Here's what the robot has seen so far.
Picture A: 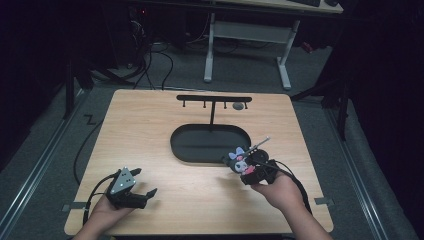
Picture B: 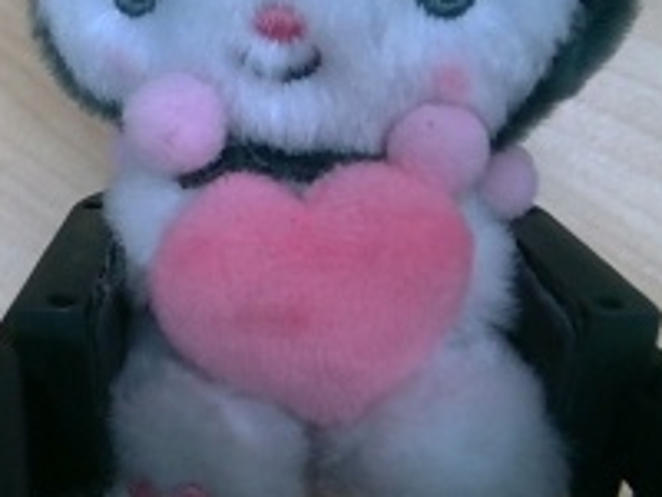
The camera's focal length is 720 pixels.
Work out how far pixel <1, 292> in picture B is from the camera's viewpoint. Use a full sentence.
The distance between the camera and pixel <1, 292> in picture B comes out to 17.2 centimeters.
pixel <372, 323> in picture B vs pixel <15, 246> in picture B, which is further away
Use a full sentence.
Between pixel <372, 323> in picture B and pixel <15, 246> in picture B, the greater distance from the camera belongs to pixel <15, 246> in picture B.
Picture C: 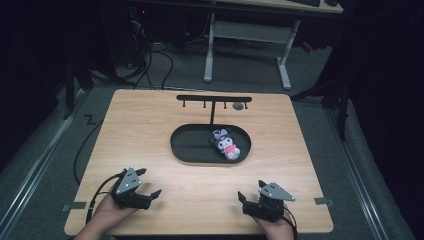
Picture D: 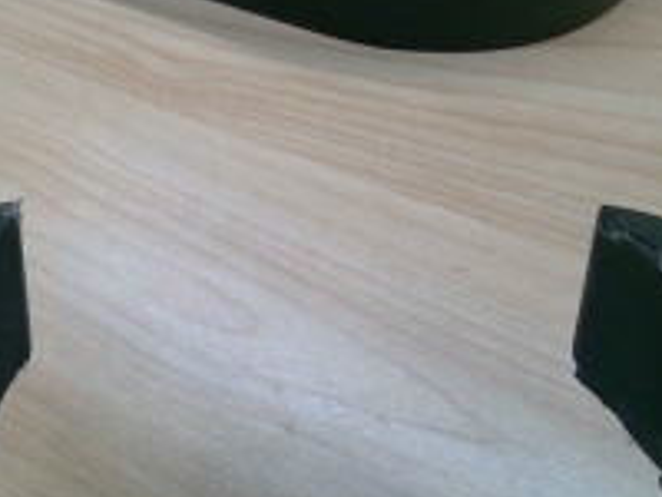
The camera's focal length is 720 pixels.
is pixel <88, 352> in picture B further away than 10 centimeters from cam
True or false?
false
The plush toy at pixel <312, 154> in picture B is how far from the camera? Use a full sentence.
From the lens, the plush toy at pixel <312, 154> in picture B is about 7.4 centimeters away.
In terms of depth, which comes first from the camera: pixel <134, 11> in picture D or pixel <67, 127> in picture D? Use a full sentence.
Measured from the camera, the closer of pixel <134, 11> in picture D and pixel <67, 127> in picture D is pixel <67, 127> in picture D.
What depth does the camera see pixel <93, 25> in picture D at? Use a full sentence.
In camera coordinates, pixel <93, 25> in picture D has a depth of 20.2 centimeters.
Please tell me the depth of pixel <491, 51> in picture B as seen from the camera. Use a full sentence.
From the lens, pixel <491, 51> in picture B is about 7.0 centimeters away.
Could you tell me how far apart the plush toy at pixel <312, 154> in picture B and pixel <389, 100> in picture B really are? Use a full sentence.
As the crow flies, the plush toy at pixel <312, 154> in picture B to pixel <389, 100> in picture B is 0.9 centimeters.
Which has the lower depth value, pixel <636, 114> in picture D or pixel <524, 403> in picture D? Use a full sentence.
Of pixel <636, 114> in picture D and pixel <524, 403> in picture D, the camera is closer to pixel <524, 403> in picture D.
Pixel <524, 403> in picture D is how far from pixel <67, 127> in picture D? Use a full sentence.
The Euclidean distance from pixel <67, 127> in picture D to pixel <524, 403> in picture D measures 12.3 centimeters.
